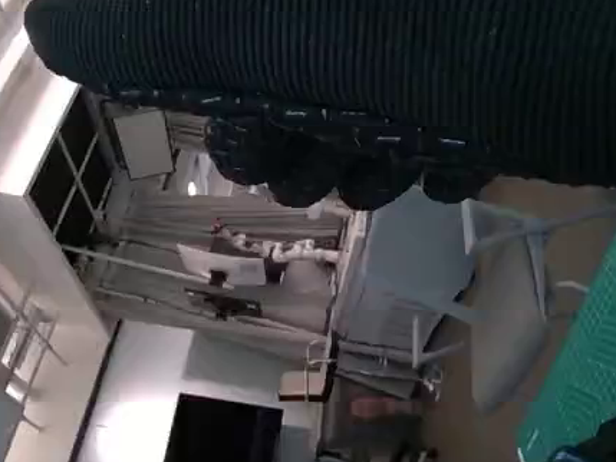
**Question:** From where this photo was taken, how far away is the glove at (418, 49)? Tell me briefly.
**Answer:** Seen from the camera, the glove at (418, 49) lies at a depth of 2.9 inches.

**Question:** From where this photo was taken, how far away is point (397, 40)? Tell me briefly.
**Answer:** Seen from the camera, point (397, 40) lies at a depth of 3.0 inches.

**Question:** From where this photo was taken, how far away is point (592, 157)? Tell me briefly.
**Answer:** Seen from the camera, point (592, 157) lies at a depth of 2.8 inches.

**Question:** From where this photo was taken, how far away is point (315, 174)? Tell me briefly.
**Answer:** Seen from the camera, point (315, 174) lies at a depth of 5.1 inches.

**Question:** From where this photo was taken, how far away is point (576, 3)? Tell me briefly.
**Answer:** Seen from the camera, point (576, 3) lies at a depth of 2.7 inches.

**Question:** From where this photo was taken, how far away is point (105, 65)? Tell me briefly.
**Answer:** Seen from the camera, point (105, 65) lies at a depth of 3.6 inches.

